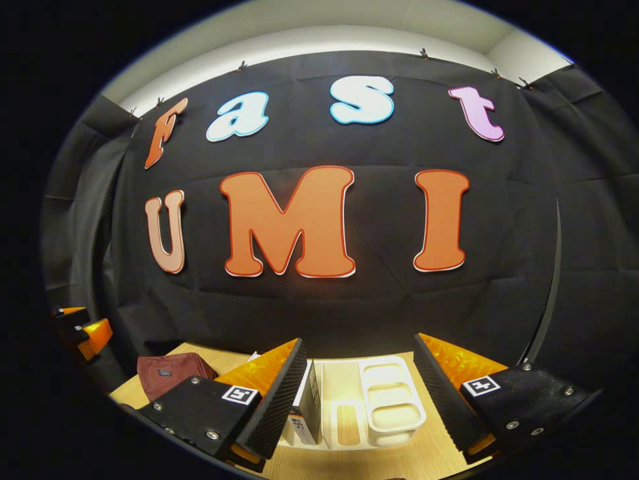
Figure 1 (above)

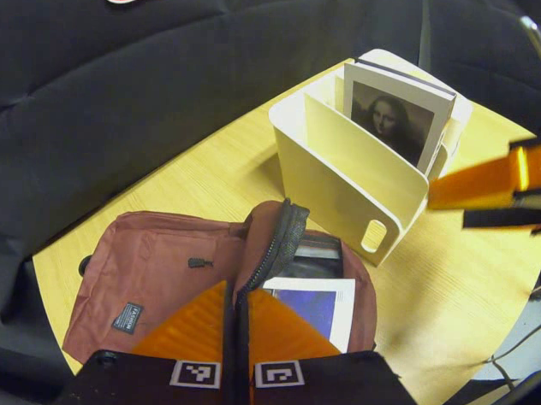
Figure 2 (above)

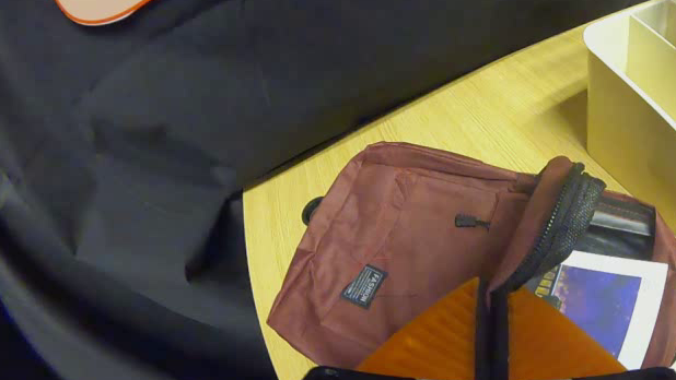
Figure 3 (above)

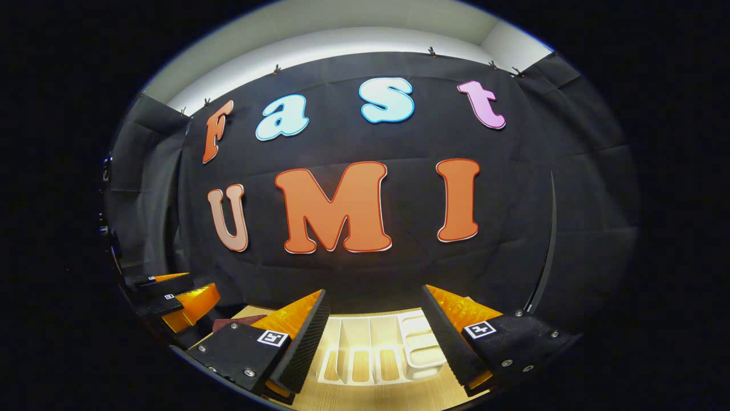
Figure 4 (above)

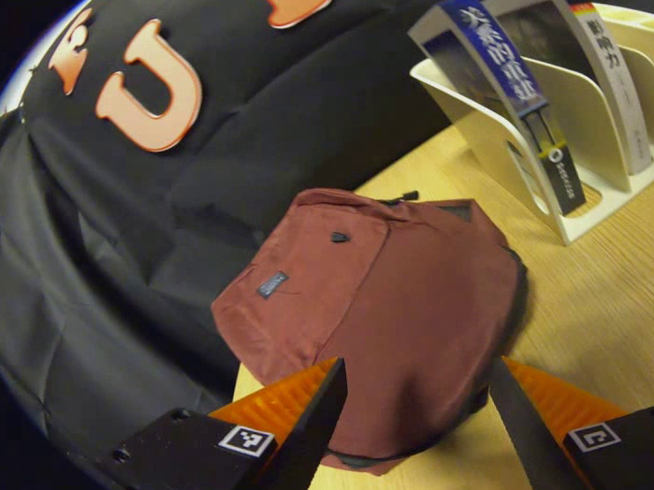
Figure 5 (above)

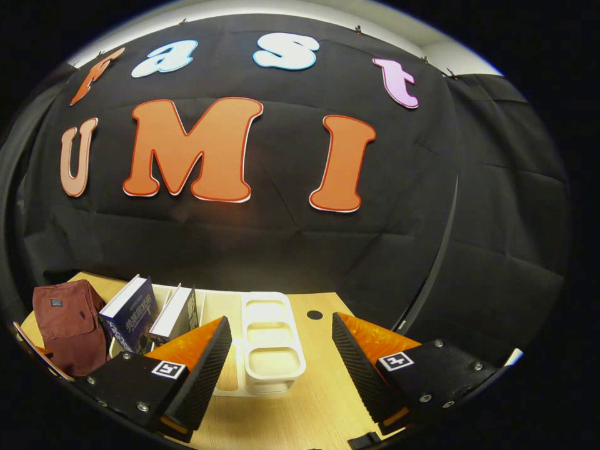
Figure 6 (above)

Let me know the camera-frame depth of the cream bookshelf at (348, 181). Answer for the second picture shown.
12 inches
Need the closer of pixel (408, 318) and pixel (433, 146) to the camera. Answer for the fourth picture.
pixel (408, 318)
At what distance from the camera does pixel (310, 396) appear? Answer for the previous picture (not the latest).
4 inches
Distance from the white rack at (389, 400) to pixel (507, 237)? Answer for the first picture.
25 inches
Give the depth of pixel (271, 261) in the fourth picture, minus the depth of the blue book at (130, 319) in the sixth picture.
16 inches
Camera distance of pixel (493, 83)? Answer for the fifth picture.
7 inches
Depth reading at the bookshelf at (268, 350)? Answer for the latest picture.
12 inches
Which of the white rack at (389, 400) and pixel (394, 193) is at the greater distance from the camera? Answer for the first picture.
pixel (394, 193)
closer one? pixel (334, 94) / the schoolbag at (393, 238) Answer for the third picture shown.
the schoolbag at (393, 238)
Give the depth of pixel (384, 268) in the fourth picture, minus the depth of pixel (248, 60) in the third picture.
8 inches
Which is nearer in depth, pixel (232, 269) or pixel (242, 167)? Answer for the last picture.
pixel (242, 167)
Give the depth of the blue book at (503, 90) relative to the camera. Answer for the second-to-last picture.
6 inches
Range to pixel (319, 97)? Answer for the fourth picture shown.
22 inches
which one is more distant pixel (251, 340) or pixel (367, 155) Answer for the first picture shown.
pixel (251, 340)
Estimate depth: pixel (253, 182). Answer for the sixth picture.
19 inches
